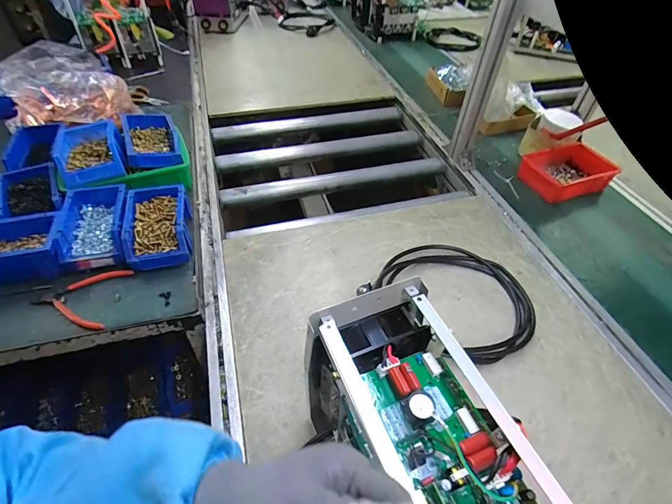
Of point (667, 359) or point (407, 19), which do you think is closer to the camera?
point (667, 359)

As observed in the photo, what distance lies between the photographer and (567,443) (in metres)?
0.52

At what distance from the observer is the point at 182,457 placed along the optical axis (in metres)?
0.23

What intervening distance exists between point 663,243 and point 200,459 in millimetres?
996

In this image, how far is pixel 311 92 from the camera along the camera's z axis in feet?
4.63

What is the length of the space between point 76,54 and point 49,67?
0.270 ft

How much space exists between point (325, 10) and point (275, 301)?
5.929 ft

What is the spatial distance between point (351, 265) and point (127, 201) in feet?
1.43

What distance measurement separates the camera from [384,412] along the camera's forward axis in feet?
1.12

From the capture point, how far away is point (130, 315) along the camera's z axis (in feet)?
2.01

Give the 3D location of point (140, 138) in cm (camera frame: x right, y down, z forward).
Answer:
(-43.8, -25.4, 83.4)

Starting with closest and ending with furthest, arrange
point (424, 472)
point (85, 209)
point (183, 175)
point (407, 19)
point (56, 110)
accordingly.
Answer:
point (424, 472), point (85, 209), point (183, 175), point (56, 110), point (407, 19)

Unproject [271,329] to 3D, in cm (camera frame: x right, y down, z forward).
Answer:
(-10.9, 12.9, 62.3)

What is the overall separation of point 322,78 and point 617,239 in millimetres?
1112

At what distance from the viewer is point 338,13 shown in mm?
1873

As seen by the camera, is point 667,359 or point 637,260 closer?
point 667,359

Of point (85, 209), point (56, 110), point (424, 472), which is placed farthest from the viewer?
point (56, 110)

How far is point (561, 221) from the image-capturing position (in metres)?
0.84

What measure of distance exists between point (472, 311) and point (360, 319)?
33.9cm

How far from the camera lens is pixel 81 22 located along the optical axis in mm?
1230

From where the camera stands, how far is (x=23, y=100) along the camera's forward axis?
36.83 inches

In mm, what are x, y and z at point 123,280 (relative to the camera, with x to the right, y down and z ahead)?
(-376, 50, 657)

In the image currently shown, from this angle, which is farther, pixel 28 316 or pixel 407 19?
pixel 407 19
